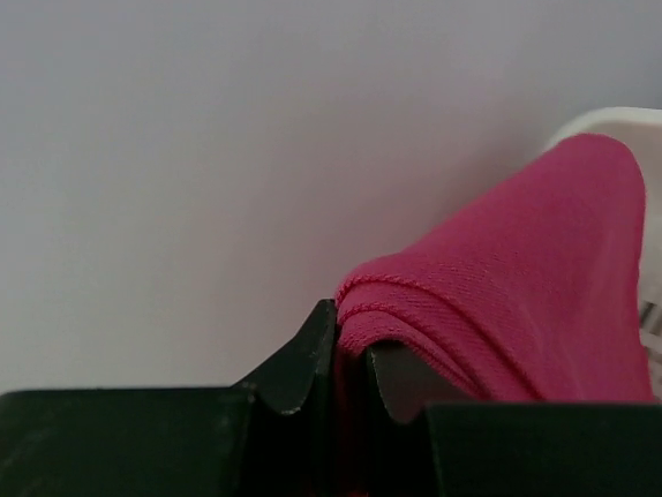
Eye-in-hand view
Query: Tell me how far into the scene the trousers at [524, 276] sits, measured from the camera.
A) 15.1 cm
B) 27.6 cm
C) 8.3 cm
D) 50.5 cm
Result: A
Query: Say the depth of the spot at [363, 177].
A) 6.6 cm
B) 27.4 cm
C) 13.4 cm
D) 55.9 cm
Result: B
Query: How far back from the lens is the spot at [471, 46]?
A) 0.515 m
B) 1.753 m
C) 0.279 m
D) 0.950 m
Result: C
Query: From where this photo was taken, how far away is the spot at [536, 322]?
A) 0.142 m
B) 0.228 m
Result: A
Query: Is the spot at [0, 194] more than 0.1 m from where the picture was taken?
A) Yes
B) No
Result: A
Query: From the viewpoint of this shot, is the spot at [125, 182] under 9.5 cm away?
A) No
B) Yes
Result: A
